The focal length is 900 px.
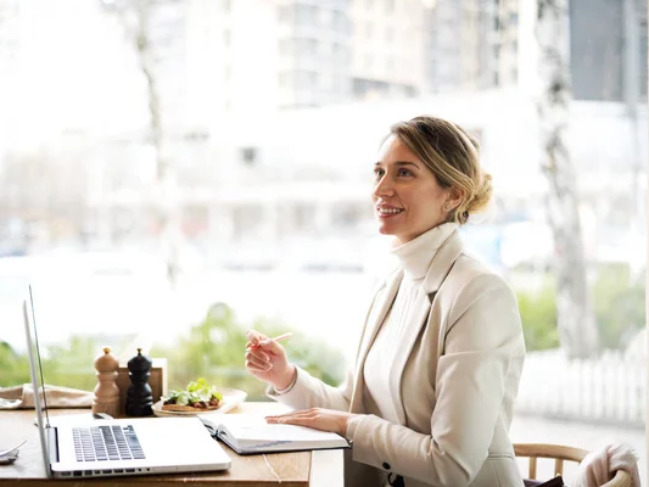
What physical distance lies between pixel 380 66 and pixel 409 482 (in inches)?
128

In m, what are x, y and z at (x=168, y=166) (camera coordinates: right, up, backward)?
(-0.87, 0.43, -5.00)

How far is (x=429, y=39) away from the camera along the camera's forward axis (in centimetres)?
502

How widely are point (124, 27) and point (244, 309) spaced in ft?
5.71

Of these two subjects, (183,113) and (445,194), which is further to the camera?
(183,113)

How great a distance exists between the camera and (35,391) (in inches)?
72.1

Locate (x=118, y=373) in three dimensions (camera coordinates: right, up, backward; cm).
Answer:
(-58, -37, -253)

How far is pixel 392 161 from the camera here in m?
2.31

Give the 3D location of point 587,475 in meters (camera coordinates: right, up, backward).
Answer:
(0.58, -0.51, -1.99)

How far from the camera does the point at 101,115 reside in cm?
500

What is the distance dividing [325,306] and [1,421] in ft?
8.46

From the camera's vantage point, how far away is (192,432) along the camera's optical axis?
2154 mm

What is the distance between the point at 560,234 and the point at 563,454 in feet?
8.76

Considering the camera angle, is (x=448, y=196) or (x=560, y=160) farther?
(x=560, y=160)

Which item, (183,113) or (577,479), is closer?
(577,479)

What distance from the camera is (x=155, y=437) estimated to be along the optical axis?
2.09 meters

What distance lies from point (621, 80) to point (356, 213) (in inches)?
63.4

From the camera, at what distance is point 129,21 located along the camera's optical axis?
5089mm

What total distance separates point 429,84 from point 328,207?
3.01 ft

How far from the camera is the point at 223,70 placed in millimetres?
5066

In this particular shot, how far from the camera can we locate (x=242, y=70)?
5.02m
